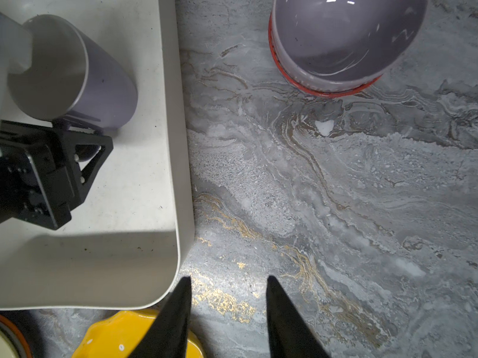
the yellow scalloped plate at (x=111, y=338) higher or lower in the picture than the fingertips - lower
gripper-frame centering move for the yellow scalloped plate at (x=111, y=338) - left 15.2 centimeters, then down 21.6 centimeters
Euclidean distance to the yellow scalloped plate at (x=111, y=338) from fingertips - 27.8 centimeters
